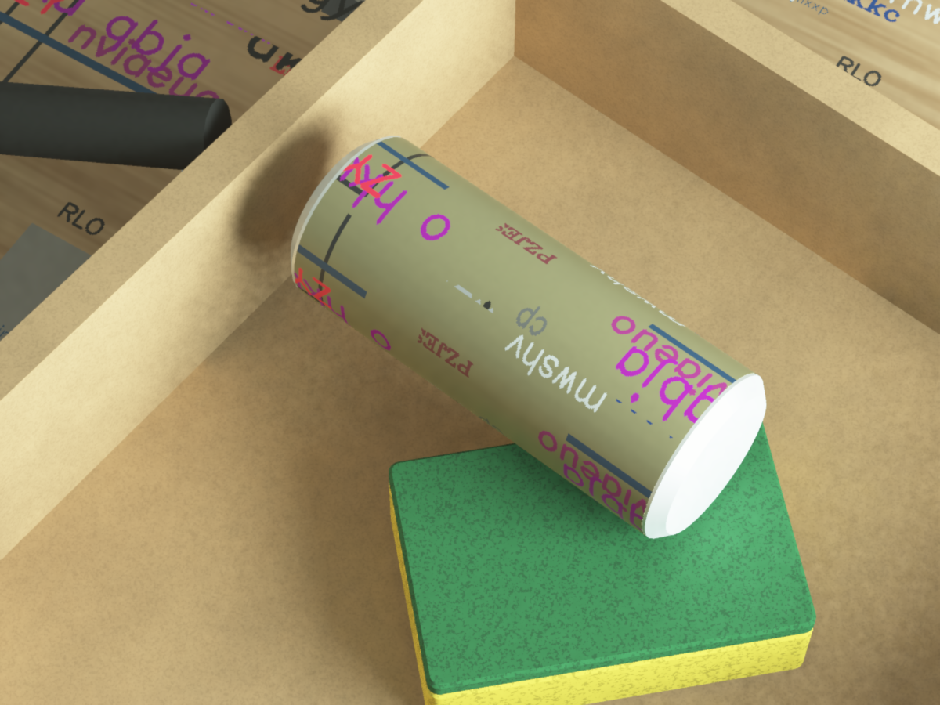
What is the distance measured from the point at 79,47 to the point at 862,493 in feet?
0.97

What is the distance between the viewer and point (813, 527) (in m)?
0.72

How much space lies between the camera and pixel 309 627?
70.2cm

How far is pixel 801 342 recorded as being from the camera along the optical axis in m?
0.75

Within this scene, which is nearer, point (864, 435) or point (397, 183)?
point (397, 183)

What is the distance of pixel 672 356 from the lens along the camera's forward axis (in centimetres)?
65.1

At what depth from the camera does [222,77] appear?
80.5cm

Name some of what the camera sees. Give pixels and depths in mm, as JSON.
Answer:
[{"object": "can", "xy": [527, 334], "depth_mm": 657}]

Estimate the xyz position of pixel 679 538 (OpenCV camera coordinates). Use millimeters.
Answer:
(58, 52, 682)

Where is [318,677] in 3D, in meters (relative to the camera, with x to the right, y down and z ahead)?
(-0.043, 0.092, 0.694)

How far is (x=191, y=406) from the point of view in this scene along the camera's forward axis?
0.74 m

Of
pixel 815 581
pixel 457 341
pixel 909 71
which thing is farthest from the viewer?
pixel 909 71

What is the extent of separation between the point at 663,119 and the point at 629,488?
0.17 m

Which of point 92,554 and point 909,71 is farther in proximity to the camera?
point 909,71

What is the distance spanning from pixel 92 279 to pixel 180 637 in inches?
4.19

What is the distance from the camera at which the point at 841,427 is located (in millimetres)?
736

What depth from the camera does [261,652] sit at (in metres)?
0.70

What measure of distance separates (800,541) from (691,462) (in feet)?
0.29
